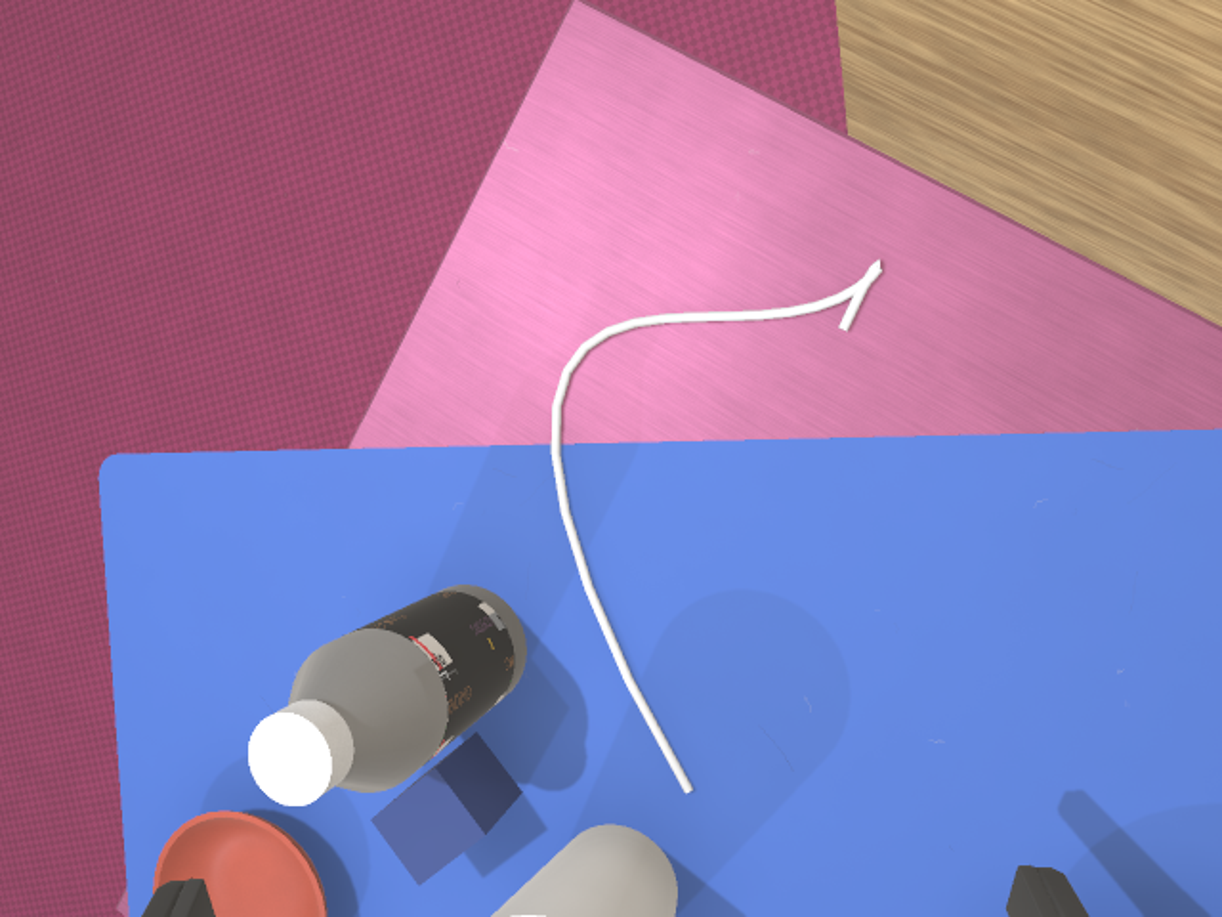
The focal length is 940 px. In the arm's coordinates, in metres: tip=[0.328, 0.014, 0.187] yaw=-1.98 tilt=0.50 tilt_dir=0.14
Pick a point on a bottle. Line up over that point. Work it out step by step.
Bottle: at (390, 696)
Spot straight below the gripper: (796, 534)
Offset right in the picture: about -0.127 m
Offset up in the picture: about -0.043 m
Picture right, in the arm's axes = (cos(yaw), sin(yaw)) = (cos(-1.98), sin(-1.98)) = (-0.398, -0.917)
Picture up, in the arm's axes = (-sin(yaw), cos(yaw)) = (0.917, -0.398)
Move = offset right * picture right + offset up * picture up = -0.127 * (-0.398, -0.917) + (-0.043) * (0.917, -0.398) = (0.011, 0.134) m
New position = tip + move = (0.328, 0.014) + (0.011, 0.134) = (0.339, 0.148) m
Distance to move = sqrt(0.011^2 + 0.134^2) = 0.134 m
Lined up before the move (within 0.02 m)? 0.134 >= 0.02, so no
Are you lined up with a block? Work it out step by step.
Block: at (447, 809)
Spot straight below the gripper: (796, 534)
Offset right in the picture: about -0.138 m
Offset up in the picture: about -0.111 m
Picture right, in the arm's axes = (cos(yaw), sin(yaw)) = (cos(-1.98), sin(-1.98)) = (-0.398, -0.917)
Picture up, in the arm's axes = (-sin(yaw), cos(yaw)) = (0.917, -0.398)
Move = offset right * picture right + offset up * picture up = -0.138 * (-0.398, -0.917) + (-0.111) * (0.917, -0.398) = (-0.047, 0.171) m
New position = tip + move = (0.328, 0.014) + (-0.047, 0.171) = (0.281, 0.185) m
Distance to move = sqrt((-0.047)^2 + 0.171^2) = 0.177 m
Lined up (within 0.02 m)? 0.177 >= 0.02, so no
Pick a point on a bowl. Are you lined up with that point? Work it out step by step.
Bowl: at (243, 866)
Spot straight below the gripper: (796, 534)
Offset right in the picture: about -0.267 m
Offset up in the picture: about -0.171 m
Picture right, in the arm's axes = (cos(yaw), sin(yaw)) = (cos(-1.98), sin(-1.98)) = (-0.398, -0.917)
Picture up, in the arm's axes = (-sin(yaw), cos(yaw)) = (0.917, -0.398)
Move = offset right * picture right + offset up * picture up = -0.267 * (-0.398, -0.917) + (-0.171) * (0.917, -0.398) = (-0.051, 0.313) m
New position = tip + move = (0.328, 0.014) + (-0.051, 0.313) = (0.277, 0.327) m
Distance to move = sqrt((-0.051)^2 + 0.313^2) = 0.317 m
Lined up (within 0.02 m)? 0.317 >= 0.02, so no
